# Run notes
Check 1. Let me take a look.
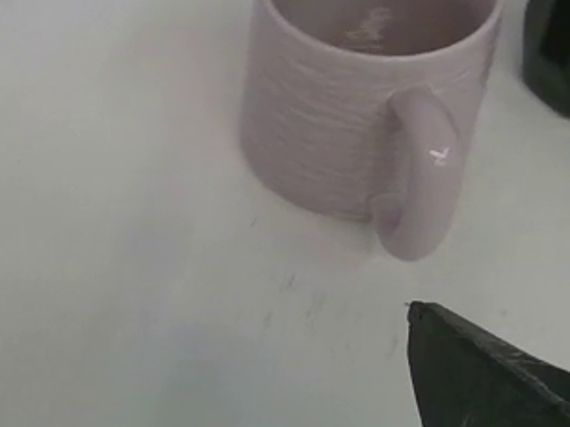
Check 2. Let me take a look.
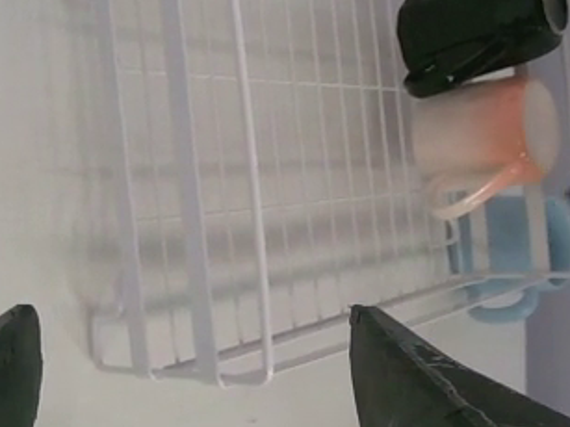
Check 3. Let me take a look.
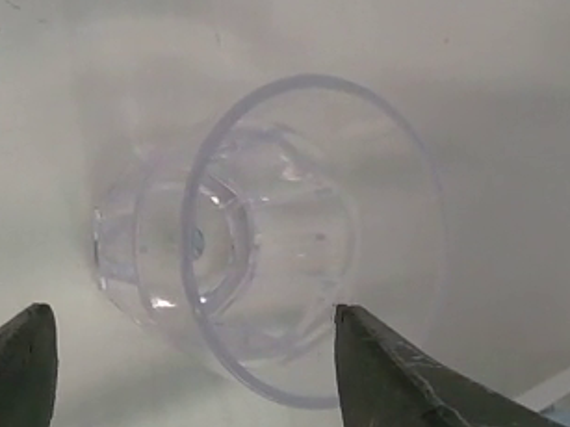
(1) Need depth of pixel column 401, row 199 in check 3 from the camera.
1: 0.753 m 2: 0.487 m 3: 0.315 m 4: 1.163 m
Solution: 3
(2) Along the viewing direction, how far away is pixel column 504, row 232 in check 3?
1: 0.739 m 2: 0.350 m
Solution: 2
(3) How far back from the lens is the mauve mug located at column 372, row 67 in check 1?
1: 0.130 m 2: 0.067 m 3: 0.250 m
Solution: 3
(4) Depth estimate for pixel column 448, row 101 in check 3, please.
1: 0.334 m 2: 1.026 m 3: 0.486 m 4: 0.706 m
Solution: 1
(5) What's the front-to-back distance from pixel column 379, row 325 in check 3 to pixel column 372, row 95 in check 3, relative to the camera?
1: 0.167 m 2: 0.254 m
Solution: 1
